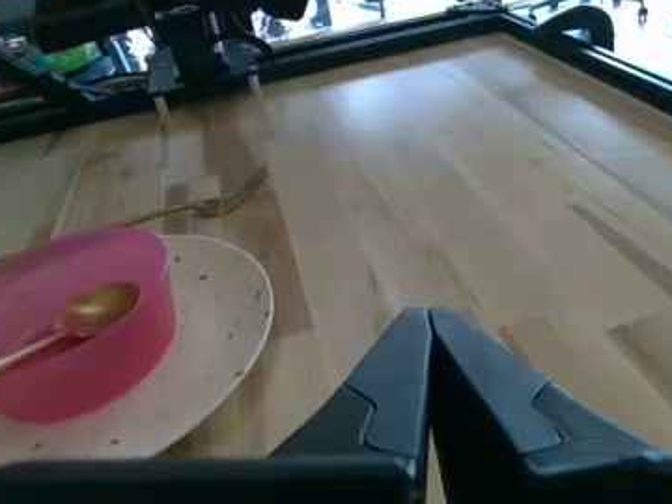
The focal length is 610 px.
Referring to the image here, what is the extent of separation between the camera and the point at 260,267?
375 mm

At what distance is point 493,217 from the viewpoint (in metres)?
0.391

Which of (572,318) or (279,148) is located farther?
(279,148)

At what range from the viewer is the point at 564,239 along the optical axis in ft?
1.167

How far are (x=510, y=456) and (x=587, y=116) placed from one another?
0.492 metres

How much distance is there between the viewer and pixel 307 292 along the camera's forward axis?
36.0cm

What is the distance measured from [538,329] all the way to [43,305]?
0.264 metres

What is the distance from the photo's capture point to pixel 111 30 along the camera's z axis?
3.380 ft

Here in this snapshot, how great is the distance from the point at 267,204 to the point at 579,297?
0.240 metres

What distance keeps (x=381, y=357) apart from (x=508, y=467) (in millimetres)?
26

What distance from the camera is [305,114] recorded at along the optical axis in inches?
23.61

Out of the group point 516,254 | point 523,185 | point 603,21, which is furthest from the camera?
point 603,21

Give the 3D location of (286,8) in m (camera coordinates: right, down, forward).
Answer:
(-0.045, -0.223, 0.549)

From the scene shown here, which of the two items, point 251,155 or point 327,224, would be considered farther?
point 251,155

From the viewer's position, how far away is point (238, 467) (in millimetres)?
36

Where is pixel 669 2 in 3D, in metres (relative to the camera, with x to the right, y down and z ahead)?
(1.994, -1.490, 3.436)

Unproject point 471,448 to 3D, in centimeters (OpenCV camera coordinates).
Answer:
(1.7, 2.5, 7.6)

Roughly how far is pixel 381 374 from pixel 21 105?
75.7 cm

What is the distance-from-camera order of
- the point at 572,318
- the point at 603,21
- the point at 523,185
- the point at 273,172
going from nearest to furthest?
the point at 572,318
the point at 523,185
the point at 273,172
the point at 603,21

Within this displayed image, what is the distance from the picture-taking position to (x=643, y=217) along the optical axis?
1.185 feet

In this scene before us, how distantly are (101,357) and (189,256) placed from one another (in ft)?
0.431

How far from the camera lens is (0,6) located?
108.7 centimetres

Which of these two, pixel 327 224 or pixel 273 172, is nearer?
pixel 327 224
